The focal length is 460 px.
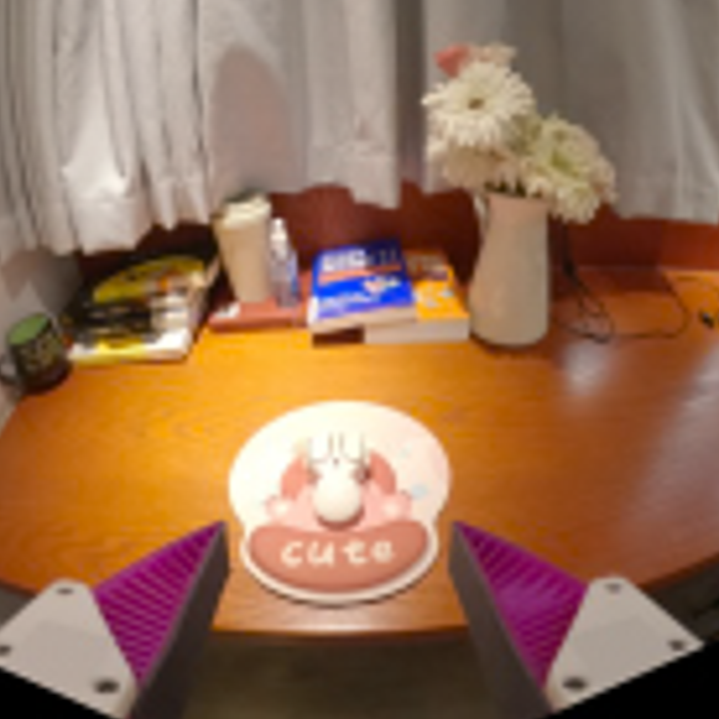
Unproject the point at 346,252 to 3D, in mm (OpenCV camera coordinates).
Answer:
(-21, -178, 747)

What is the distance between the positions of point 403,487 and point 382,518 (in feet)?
0.14

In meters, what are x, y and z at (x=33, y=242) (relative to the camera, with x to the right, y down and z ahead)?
(-0.498, -0.181, 0.553)

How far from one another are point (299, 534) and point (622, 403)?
427 millimetres

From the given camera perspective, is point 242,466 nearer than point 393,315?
Yes

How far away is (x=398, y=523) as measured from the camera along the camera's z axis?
1.328ft

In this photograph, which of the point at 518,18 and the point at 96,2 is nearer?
the point at 96,2

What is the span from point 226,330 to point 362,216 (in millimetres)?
292

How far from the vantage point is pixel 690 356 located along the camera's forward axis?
579mm

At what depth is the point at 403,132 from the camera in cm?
56.4

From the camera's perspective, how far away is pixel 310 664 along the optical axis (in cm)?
92.8

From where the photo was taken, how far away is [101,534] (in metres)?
0.40

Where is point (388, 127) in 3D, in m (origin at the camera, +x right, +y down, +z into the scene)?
(0.038, -0.276, 0.495)

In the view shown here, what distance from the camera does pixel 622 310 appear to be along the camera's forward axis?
682mm

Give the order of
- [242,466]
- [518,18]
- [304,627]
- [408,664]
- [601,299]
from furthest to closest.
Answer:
[408,664]
[601,299]
[518,18]
[242,466]
[304,627]

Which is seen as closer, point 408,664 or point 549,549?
point 549,549

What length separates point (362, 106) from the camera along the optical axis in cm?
49.2

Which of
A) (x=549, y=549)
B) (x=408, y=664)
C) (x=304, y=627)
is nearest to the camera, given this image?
(x=304, y=627)

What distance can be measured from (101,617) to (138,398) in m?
0.55

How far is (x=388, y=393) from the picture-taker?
1.843ft

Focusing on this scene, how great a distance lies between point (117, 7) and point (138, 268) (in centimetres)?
43.7

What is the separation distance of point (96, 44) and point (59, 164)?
16.5cm

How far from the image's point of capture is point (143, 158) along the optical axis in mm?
483
